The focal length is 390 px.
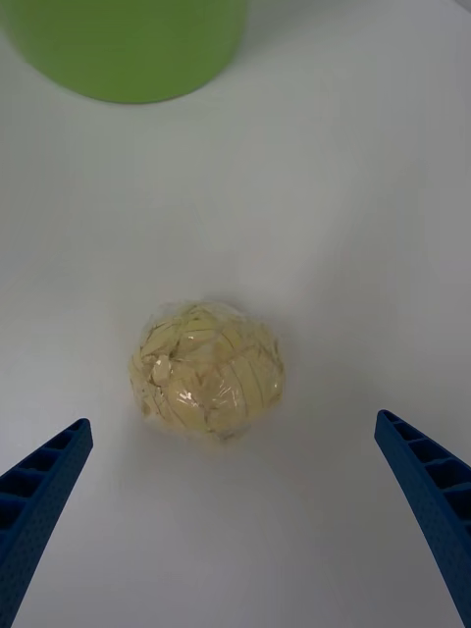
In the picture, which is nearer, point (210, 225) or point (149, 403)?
point (149, 403)

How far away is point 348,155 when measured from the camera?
23.4cm

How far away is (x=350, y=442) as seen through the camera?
205 mm

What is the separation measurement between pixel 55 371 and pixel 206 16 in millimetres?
188

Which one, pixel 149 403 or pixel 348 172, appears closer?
pixel 149 403

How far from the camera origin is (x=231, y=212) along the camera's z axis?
21.7cm

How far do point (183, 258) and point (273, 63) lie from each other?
0.457ft

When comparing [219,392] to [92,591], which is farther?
[92,591]

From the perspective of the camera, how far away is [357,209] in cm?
22.9

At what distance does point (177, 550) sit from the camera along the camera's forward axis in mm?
185

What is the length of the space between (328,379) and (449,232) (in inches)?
4.81

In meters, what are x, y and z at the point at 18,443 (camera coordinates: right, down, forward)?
(-0.102, 0.060, 0.183)

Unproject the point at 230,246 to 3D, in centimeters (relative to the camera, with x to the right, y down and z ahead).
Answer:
(-0.1, -3.9, 21.4)

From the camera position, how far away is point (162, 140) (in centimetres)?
21.8

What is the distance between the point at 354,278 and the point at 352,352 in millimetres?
43

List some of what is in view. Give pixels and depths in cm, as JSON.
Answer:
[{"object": "green bin", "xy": [129, 44], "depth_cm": 17.9}, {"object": "wad", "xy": [208, 370], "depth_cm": 14.6}]

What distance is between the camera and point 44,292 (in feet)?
0.642

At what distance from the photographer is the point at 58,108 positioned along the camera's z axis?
0.212m
